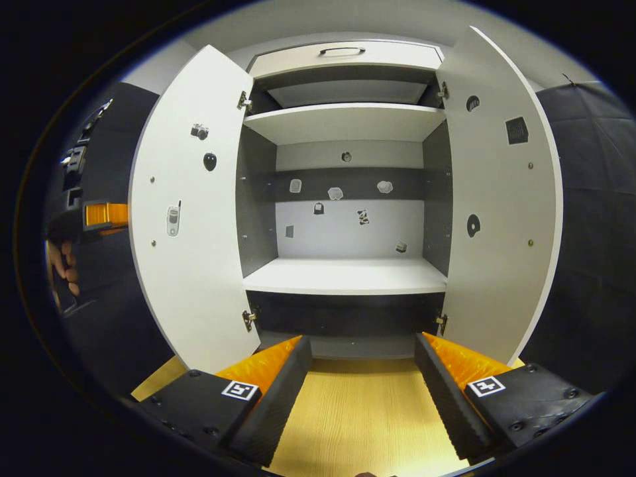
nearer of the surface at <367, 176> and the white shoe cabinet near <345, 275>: white shoe cabinet near <345, 275>
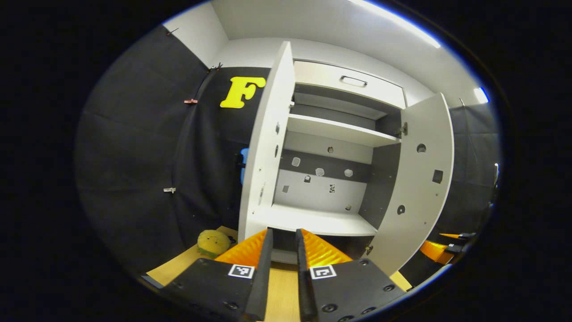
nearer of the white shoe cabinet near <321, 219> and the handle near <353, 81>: handle
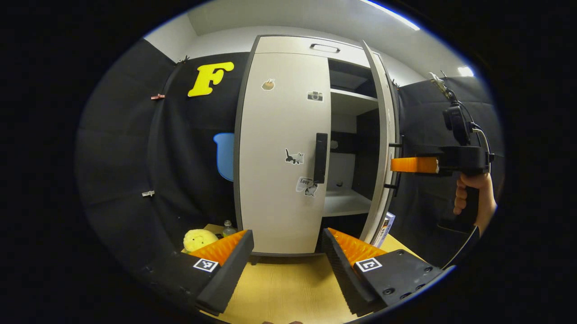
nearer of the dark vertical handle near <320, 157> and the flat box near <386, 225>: dark vertical handle
